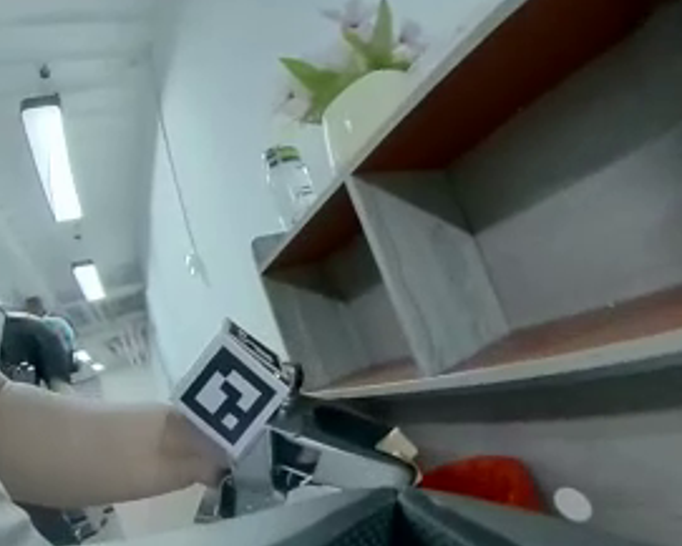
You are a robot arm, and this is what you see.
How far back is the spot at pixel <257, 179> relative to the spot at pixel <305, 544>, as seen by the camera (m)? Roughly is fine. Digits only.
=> 0.85
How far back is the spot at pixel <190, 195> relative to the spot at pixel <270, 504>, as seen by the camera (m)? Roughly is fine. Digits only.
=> 1.26
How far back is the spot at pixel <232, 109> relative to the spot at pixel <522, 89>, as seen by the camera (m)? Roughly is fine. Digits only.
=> 0.68
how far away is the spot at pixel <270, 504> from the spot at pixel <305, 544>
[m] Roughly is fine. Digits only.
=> 0.23
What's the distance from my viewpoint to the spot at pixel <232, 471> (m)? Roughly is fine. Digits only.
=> 0.26
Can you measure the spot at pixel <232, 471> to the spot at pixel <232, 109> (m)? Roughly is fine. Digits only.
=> 0.93
